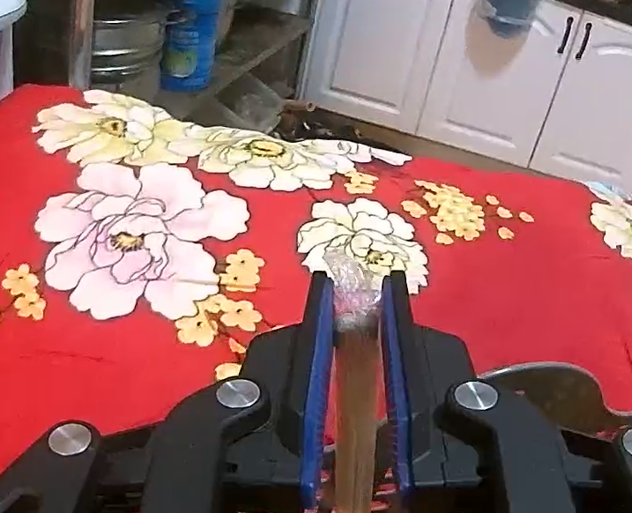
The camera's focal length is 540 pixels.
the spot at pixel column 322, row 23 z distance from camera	1641mm.
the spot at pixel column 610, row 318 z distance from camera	422mm.
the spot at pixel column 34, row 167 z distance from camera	416mm.
